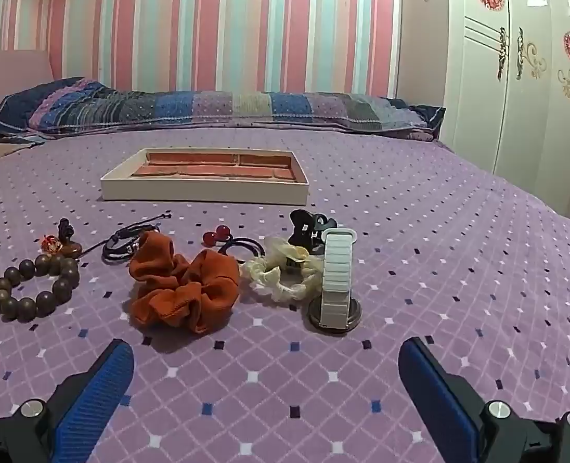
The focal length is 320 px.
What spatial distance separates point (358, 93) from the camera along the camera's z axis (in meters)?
1.858

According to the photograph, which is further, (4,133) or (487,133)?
(487,133)

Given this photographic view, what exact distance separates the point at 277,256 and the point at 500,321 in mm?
225

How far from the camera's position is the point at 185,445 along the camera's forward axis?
0.146 metres

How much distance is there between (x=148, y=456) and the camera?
0.442ft

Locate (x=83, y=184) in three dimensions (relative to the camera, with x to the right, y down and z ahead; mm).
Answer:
(-391, -97, 536)

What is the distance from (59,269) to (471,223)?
0.593 metres

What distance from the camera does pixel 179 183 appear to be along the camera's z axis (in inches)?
18.21

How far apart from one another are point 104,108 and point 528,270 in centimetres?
153.6

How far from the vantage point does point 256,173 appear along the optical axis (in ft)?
2.083

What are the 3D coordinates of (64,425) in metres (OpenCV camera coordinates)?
(-0.054, 0.047, 0.054)

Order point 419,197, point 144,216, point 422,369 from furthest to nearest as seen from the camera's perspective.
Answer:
point 419,197
point 144,216
point 422,369

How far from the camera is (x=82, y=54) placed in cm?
155.3

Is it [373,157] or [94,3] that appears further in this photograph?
[94,3]

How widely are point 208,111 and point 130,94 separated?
2.237 feet

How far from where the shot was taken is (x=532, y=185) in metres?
1.517

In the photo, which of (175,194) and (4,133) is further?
(4,133)

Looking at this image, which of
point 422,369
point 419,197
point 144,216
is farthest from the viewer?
point 419,197

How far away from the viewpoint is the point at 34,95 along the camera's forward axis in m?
1.202

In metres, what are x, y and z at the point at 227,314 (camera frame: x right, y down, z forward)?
(-0.045, 0.065, 0.242)

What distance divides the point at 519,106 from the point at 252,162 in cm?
159.5

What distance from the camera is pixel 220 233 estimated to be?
0.358 m

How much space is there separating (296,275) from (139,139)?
928 mm
